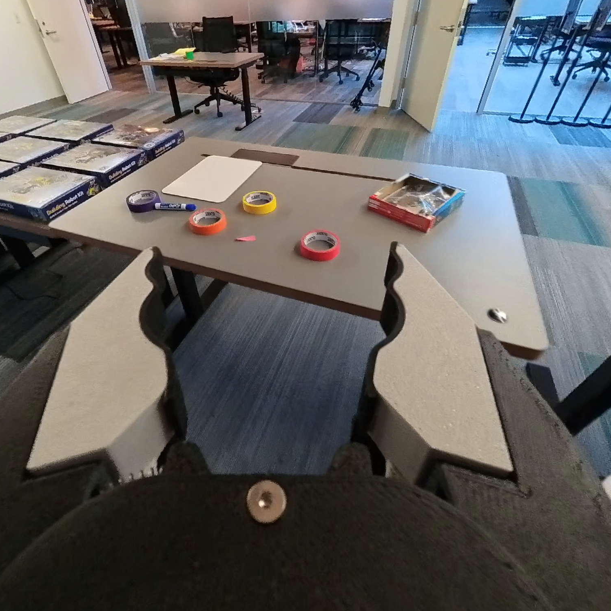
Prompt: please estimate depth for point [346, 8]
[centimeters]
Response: 358.5 centimeters

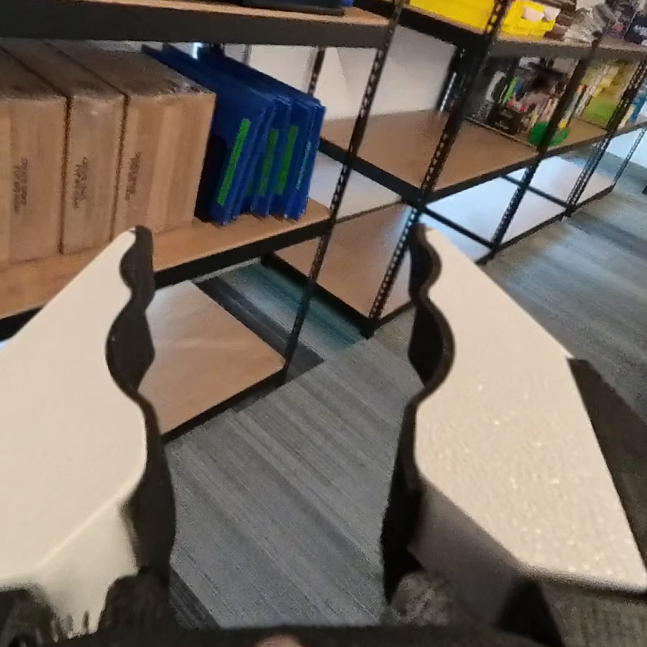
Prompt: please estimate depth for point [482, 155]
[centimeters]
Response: 252.2 centimeters

